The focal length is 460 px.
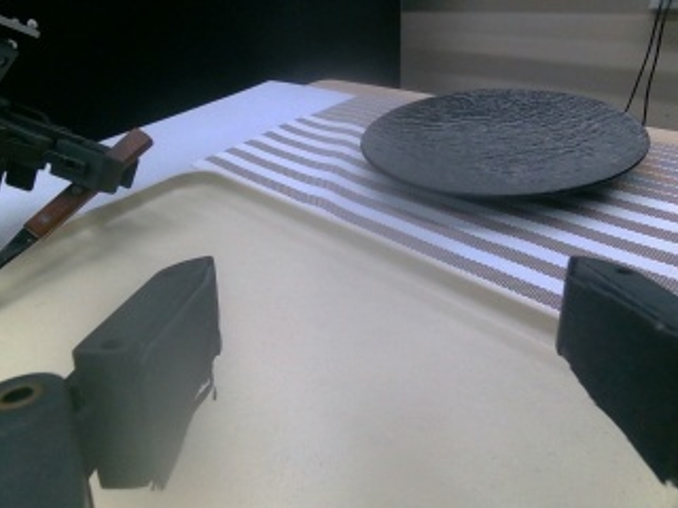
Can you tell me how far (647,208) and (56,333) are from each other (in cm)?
35.6

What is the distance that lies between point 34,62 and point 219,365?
0.698 m

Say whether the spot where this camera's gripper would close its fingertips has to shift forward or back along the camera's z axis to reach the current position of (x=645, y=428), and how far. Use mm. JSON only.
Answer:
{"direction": "back", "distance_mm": 38}

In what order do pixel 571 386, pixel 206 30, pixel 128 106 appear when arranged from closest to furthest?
pixel 571 386 < pixel 128 106 < pixel 206 30

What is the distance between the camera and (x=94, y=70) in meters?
0.749

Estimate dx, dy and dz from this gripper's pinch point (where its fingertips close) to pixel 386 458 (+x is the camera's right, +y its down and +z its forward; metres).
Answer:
(0.007, 0.067, 0.056)

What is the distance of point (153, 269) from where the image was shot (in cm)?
28.9

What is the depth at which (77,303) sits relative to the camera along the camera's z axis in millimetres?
269

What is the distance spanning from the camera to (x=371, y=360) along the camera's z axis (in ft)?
0.679

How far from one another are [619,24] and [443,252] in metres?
1.307

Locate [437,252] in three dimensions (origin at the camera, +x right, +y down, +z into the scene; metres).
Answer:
(0.058, -0.001, 0.272)

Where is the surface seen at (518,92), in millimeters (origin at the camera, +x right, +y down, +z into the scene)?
(166, -150, 422)

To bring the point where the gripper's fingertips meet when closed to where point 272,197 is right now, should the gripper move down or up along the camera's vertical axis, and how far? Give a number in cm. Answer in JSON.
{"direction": "up", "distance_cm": 4.9}

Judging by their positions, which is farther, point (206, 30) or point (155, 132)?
point (206, 30)

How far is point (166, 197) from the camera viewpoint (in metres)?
0.372

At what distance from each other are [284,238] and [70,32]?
64.6cm

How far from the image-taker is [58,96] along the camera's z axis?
28.27 inches

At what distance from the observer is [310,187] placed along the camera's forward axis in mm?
361

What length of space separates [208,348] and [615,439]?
6.06 inches

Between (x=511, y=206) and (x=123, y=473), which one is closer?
(x=123, y=473)

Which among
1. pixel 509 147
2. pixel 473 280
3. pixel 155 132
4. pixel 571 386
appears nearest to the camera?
pixel 571 386

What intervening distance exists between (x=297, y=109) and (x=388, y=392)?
0.414 metres

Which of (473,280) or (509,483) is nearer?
(509,483)

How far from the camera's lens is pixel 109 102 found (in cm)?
77.9

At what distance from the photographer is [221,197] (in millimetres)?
359

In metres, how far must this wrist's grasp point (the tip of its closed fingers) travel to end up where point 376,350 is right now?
0.107

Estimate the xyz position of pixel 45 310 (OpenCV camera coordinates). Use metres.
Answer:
(-0.170, 0.033, 0.267)
